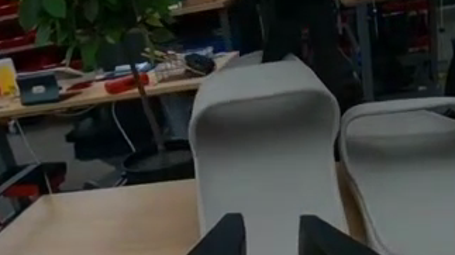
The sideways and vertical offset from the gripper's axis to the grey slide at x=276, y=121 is 0.7 inches right and 0.9 inches down.
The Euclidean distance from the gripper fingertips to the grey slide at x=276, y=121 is 7.8 inches.
